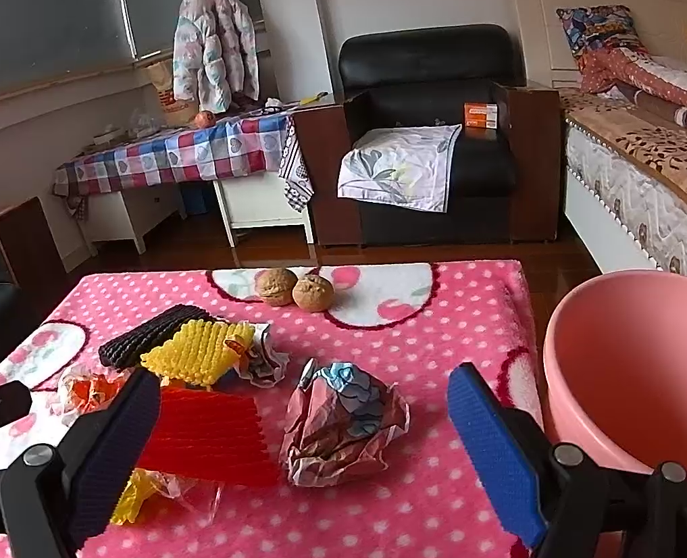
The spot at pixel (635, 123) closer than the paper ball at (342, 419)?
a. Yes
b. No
b
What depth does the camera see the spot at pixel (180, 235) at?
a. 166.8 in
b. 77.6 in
b
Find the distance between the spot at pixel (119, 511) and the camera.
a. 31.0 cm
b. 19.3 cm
b
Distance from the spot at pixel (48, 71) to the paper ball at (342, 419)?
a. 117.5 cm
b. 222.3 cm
b
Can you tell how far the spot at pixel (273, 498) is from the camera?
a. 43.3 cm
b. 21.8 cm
b
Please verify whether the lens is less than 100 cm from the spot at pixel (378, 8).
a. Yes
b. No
b
